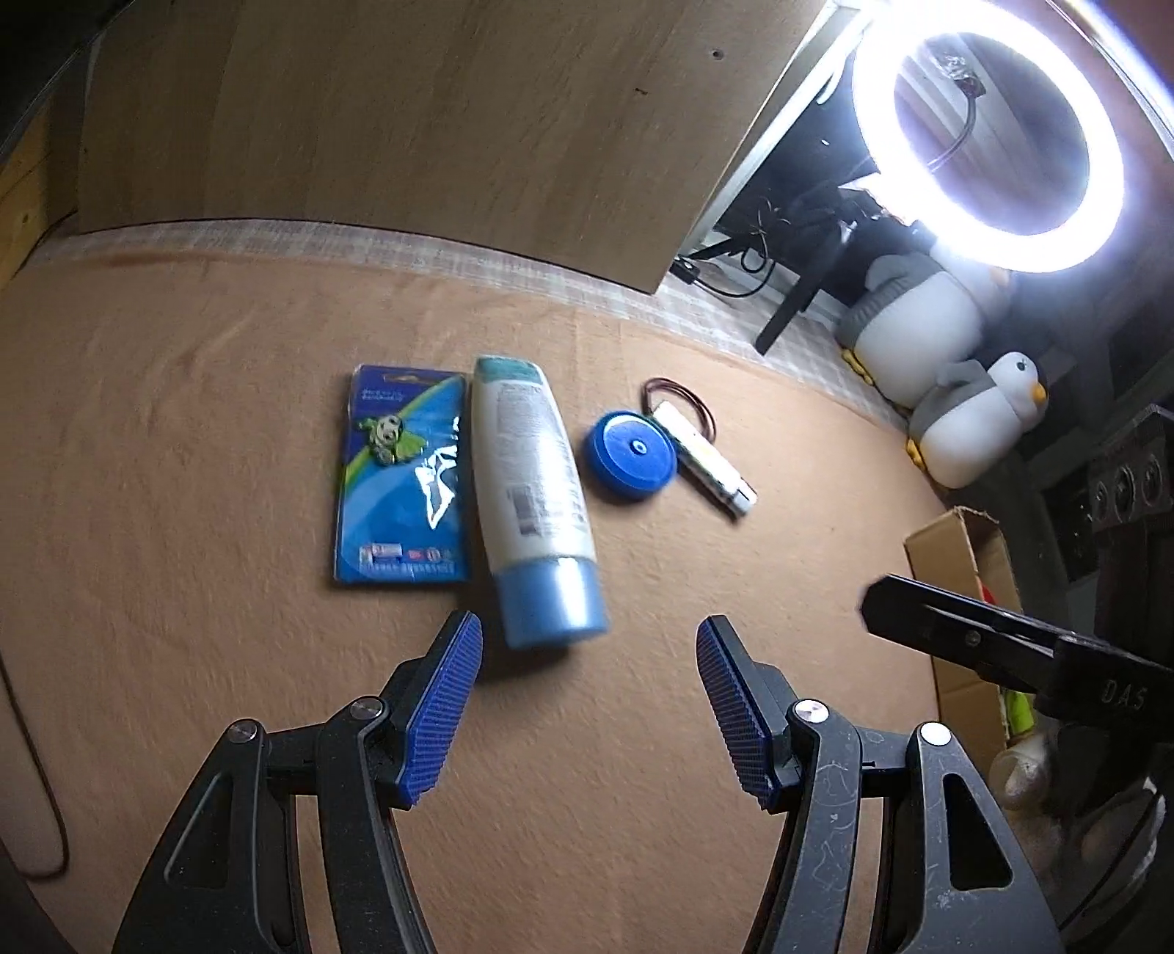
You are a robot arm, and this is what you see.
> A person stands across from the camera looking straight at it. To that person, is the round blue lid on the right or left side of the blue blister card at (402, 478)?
left
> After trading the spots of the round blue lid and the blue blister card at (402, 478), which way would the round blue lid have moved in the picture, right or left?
left
